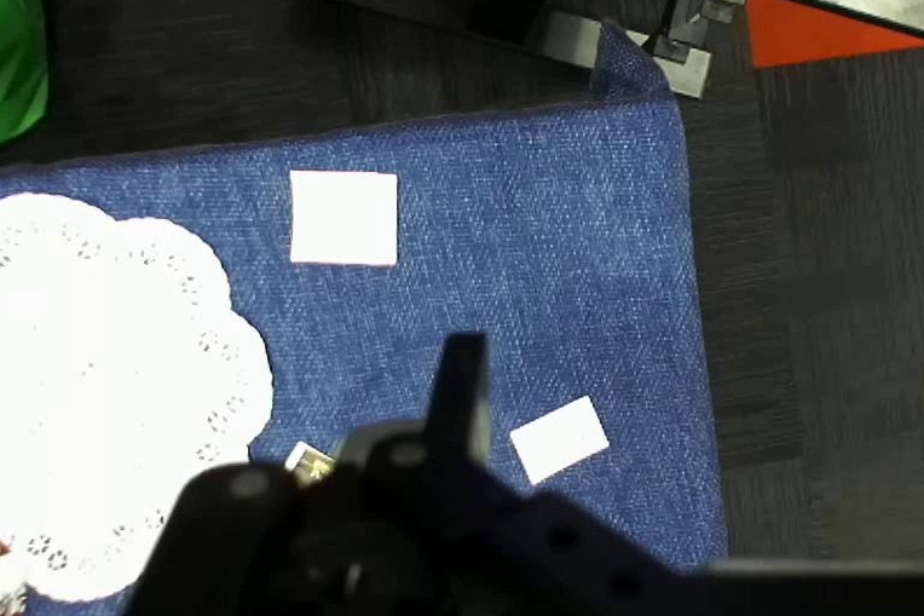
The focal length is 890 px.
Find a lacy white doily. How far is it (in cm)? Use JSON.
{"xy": [47, 397], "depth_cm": 53.9}
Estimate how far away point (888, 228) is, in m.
1.433
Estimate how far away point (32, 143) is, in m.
1.194
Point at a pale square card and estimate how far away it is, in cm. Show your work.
Location: (344, 219)
Edges: (292, 217), (397, 219)
Span in pixels = √((397 − 292)² + (219 − 217)²) = 105 px
Actual span ≈ 6.5 cm
Depth = focal length × actual span ÷ span in pixels = 890 × 6.5 ÷ 105 = 55.1 cm
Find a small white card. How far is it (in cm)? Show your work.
Location: (560, 439)
Edges: (519, 460), (599, 421)
Span in pixels = √((599 − 519)² + (460 − 421)²) = 89 px
Actual span ≈ 5.8 cm
Depth = focal length × actual span ÷ span in pixels = 890 × 5.8 ÷ 89 = 58.0 cm
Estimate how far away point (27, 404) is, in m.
0.537
